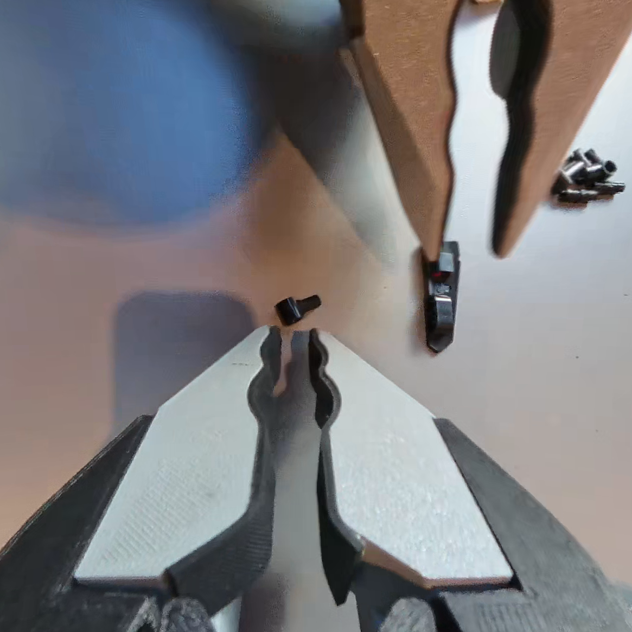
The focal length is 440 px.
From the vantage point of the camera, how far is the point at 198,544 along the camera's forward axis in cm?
6.2

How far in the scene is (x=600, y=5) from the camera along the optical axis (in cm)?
11.5

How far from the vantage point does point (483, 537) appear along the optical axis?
0.07m

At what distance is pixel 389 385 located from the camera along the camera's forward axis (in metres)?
0.11

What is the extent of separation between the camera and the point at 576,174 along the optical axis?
0.21 meters

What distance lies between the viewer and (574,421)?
0.18m

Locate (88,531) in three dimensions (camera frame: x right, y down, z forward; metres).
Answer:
(-0.037, 0.035, 0.064)

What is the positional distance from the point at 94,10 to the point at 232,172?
3.21 inches

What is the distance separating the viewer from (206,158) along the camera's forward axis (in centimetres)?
17.4

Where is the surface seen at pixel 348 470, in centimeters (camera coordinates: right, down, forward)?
(0.6, 3.0, 7.9)

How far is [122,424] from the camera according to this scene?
13.6 centimetres

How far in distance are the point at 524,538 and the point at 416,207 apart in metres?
0.10

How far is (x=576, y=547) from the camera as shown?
66 mm

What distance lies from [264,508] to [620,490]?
16.7 centimetres

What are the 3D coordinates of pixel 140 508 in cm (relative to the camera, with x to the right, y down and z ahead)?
(-3.0, 3.3, 6.9)
